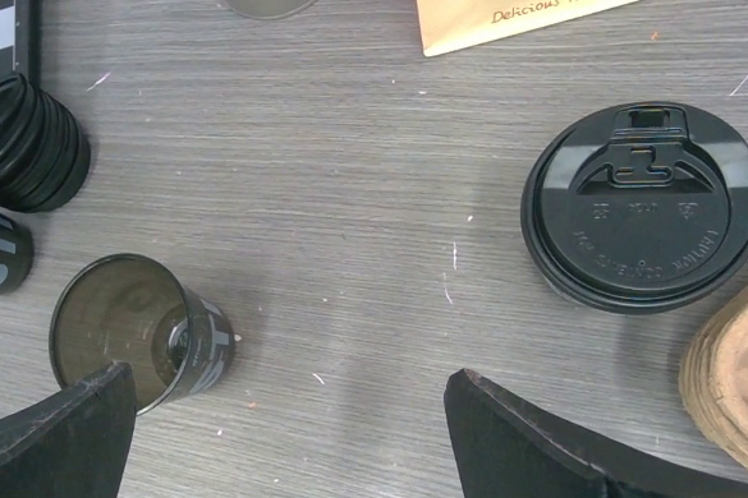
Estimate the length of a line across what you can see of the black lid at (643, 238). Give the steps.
Real span ≈ 8.3 cm
Endpoints: (643, 104), (643, 312)
Apparent span = 312 - 104 = 208 px
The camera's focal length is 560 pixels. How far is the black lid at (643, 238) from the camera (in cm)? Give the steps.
Distance from the camera = focal length * real span / apparent span = 560 * 8.3 / 208 = 22.3 cm
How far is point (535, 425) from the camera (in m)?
0.10
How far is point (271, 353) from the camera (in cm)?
36.7
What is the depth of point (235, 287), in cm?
38.0
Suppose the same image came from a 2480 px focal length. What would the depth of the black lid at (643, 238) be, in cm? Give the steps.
Distance from the camera = focal length * real span / apparent span = 2480 * 8.3 / 208 = 99.0 cm
